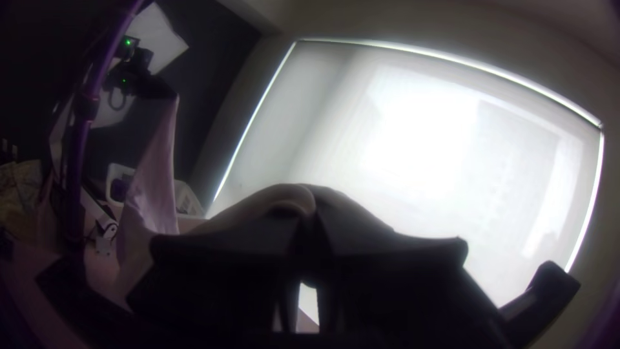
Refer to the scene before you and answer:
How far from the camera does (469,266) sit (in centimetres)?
53.7

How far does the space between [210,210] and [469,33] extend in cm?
192.9

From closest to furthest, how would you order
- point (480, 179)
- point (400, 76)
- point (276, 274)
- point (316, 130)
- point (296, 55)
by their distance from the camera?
point (276, 274)
point (480, 179)
point (400, 76)
point (316, 130)
point (296, 55)

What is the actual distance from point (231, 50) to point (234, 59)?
0.09 m

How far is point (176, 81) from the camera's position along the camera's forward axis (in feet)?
4.91

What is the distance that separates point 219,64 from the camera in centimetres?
170.2

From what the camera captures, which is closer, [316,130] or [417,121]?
[417,121]

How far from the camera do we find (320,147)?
1.07 meters

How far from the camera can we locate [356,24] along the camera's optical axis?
3.764ft

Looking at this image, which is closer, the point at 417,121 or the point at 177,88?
the point at 417,121

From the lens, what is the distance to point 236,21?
5.412 ft

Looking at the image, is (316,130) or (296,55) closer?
(316,130)

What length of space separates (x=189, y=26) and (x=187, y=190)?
1.28 meters

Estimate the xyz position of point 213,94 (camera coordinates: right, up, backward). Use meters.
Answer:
(-0.846, 0.467, -1.767)

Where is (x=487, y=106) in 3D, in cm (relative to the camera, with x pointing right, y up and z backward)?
(68.7, 16.0, -64.5)

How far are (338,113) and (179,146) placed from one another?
56.23 inches

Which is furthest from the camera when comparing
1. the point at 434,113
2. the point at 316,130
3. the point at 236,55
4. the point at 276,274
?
the point at 236,55

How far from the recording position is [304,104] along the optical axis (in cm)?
122.4

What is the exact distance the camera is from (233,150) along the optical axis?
1.51 meters

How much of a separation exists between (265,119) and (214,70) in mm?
779

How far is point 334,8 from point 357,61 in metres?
0.56

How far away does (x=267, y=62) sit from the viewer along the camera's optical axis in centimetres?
161.4

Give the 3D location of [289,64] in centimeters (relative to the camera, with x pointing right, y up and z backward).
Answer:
(-14.6, 56.4, -142.8)
